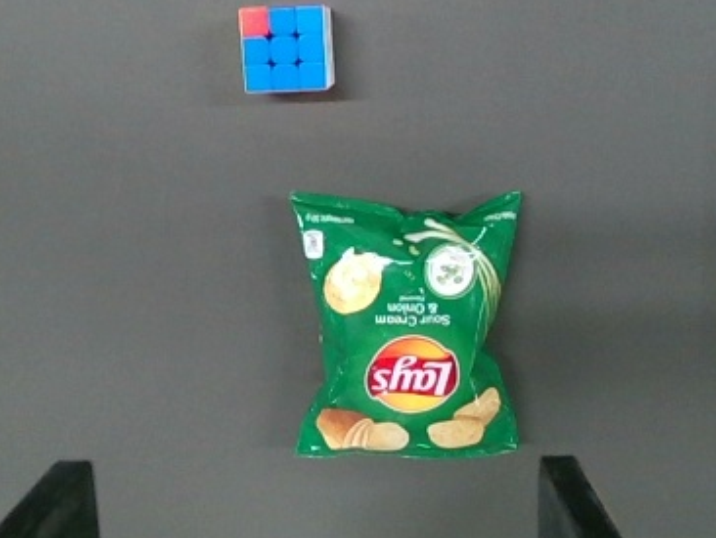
Hey, which is nearer the camera, pixel column 372, row 171 or pixel column 578, row 501? Answer: Pixel column 578, row 501.
Work out how far pixel column 711, row 398 is from the camera's viewpoint. [centimeters] No need to be exact. Answer: 60 centimeters.
Determine whether pixel column 317, row 382 is positioned at a distance of less than 200 centimeters from the camera. Yes or no? Answer: Yes.
Distance of pixel column 423, row 427 from the lens in centimeters? No need to be exact. Answer: 57 centimeters.
How far does the camera sit from pixel column 122, row 81 in centimeters? No need to be exact. Answer: 55 centimeters.
Estimate the real-world distance between pixel column 372, row 171 and pixel column 55, row 253. [centimeters] No need to be exact. Answer: 25 centimeters.
How far away does pixel column 55, row 253 sit from the point where this was shot in centimeters? No need to be exact. Answer: 58 centimeters.
